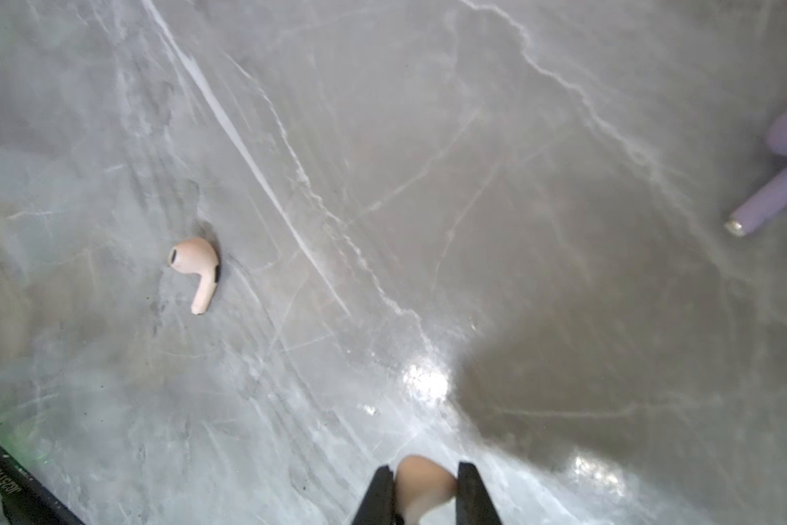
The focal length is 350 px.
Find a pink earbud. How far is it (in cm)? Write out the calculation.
Pixel: (192, 255)
Opposite edges: (184, 240), (211, 299)
Span in the image = sqrt((211 - 184)**2 + (299 - 240)**2) = 65 px
True span ~ 2.6 cm
Depth = focal length * true span / span in the image = 350 * 2.6 / 65 = 14.0 cm
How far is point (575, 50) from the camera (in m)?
0.10
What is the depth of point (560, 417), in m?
0.11
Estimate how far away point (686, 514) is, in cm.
10.3
